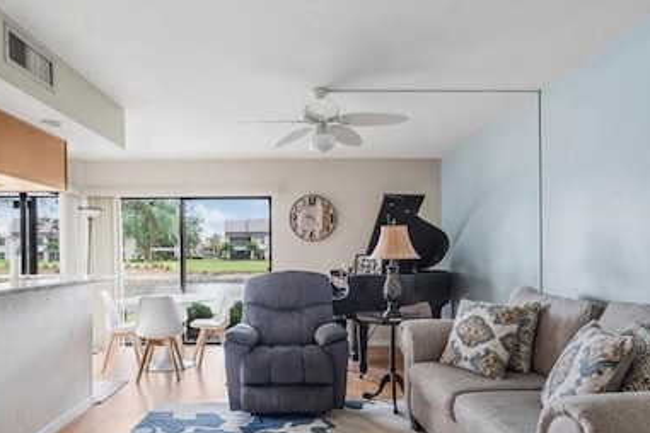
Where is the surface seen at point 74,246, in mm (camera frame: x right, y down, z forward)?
(-2944, 360, 5857)

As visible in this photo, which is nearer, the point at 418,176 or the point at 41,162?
the point at 41,162

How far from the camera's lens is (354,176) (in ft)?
21.4

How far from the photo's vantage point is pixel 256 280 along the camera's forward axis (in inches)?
165

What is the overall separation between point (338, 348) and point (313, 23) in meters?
2.15

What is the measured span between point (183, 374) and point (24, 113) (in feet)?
9.16

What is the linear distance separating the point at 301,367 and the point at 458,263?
291 centimetres

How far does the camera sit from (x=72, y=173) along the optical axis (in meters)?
6.18

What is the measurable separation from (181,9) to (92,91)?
149 centimetres

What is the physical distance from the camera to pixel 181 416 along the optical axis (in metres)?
3.57

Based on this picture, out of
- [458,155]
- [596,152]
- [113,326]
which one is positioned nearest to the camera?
[596,152]

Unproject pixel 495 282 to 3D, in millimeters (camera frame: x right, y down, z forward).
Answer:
(1609, 637, 4877)

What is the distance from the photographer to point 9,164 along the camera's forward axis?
3.29m

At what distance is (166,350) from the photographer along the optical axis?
556cm

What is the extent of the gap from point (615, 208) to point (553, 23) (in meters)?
1.11

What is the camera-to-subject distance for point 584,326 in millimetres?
2648

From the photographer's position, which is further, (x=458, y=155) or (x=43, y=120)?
(x=458, y=155)

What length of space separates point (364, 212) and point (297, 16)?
3.95 metres

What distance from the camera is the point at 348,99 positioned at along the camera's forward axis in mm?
4145

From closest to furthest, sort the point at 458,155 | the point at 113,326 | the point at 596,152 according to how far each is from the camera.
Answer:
1. the point at 596,152
2. the point at 113,326
3. the point at 458,155

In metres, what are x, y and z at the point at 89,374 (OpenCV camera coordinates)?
(-1.89, 1.27, 3.93)

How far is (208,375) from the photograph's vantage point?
15.8ft

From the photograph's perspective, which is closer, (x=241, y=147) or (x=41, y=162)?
(x=41, y=162)
